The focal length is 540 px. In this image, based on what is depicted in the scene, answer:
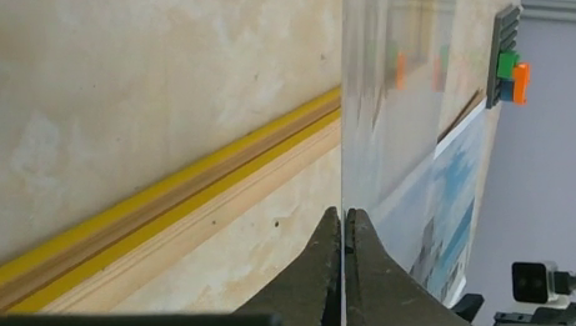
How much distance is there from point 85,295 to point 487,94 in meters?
0.664

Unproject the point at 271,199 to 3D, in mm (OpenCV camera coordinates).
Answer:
(-7, 18, 279)

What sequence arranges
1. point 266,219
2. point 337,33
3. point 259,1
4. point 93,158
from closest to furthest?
point 93,158 < point 259,1 < point 266,219 < point 337,33

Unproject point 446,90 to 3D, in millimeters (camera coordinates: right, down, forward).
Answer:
(164, -75, 541)

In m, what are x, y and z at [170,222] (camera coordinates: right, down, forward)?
(-0.044, 0.023, 0.212)

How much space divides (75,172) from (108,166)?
0.041 ft

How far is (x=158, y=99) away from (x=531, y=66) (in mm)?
861

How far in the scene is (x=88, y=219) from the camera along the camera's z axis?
0.603 ft

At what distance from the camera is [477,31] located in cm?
61.4

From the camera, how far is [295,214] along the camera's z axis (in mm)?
305

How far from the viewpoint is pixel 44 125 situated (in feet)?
0.535

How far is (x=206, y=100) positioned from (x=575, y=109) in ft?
2.706

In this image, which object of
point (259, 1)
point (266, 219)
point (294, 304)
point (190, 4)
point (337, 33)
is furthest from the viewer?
point (337, 33)

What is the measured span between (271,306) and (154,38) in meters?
0.133

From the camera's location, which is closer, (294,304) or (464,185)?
(294,304)

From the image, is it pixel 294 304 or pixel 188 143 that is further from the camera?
pixel 188 143

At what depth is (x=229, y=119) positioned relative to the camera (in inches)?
9.33

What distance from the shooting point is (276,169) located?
0.902ft

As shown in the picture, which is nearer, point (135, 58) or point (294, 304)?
point (294, 304)

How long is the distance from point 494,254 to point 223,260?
0.747 metres

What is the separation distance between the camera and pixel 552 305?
513 mm

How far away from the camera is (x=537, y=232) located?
862 mm

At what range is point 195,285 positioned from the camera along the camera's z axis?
0.240 metres
